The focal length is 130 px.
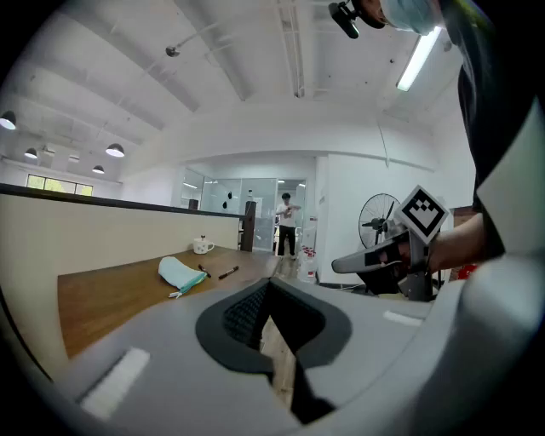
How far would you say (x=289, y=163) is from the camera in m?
3.917

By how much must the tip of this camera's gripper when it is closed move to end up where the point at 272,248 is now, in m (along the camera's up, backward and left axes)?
(-0.979, -3.954, -0.116)

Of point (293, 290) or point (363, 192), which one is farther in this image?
point (363, 192)

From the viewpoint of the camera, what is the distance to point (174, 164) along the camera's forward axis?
2.773 meters

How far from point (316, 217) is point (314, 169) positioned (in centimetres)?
174.0

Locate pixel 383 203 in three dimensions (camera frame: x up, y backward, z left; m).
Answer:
(0.168, -1.384, -1.541)

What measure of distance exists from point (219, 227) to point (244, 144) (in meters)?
1.826

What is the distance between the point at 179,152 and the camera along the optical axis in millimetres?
2642

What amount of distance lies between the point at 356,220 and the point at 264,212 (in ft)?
9.385

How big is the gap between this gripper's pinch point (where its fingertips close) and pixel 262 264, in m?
0.648

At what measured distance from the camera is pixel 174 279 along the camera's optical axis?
36.3cm

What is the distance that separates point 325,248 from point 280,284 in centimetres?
197.2

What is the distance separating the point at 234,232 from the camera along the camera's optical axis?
1.450 meters

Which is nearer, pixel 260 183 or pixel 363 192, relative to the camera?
pixel 363 192

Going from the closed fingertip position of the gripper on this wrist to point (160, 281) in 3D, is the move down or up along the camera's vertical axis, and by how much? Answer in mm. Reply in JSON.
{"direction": "down", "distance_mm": 186}

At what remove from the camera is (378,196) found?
1.403m

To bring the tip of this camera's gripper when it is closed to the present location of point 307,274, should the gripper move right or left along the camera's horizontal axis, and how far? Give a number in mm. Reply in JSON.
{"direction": "right", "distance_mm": 633}

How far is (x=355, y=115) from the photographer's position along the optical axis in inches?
69.37

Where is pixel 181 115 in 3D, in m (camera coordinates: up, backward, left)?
(2.857, -2.630, 2.460)

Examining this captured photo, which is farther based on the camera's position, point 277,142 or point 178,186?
point 178,186

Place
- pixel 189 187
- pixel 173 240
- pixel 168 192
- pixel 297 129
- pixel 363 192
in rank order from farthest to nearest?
pixel 189 187 → pixel 168 192 → pixel 297 129 → pixel 363 192 → pixel 173 240

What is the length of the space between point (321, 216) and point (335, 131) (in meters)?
1.583

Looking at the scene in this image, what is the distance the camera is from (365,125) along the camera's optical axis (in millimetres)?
1711

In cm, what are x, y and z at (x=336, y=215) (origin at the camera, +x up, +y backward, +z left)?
(0.8, -181.2, -102.8)

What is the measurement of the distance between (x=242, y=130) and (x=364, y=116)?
2.403 meters

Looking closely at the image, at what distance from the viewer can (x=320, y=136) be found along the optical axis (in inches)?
74.78

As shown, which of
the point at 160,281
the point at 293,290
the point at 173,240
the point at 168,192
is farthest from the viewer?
the point at 168,192
